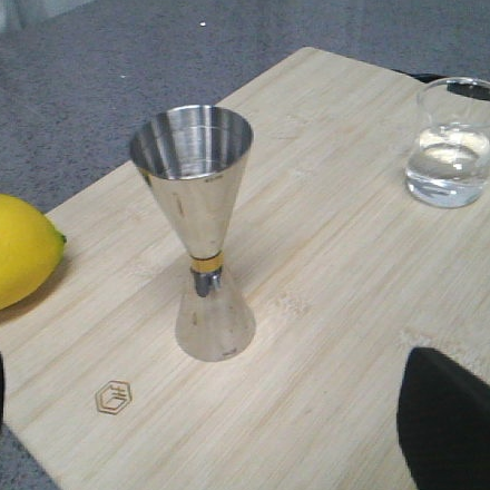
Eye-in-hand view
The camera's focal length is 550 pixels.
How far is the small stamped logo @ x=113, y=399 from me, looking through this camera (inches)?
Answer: 10.1 inches.
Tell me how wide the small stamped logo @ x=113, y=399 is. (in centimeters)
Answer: 1.7 centimeters.
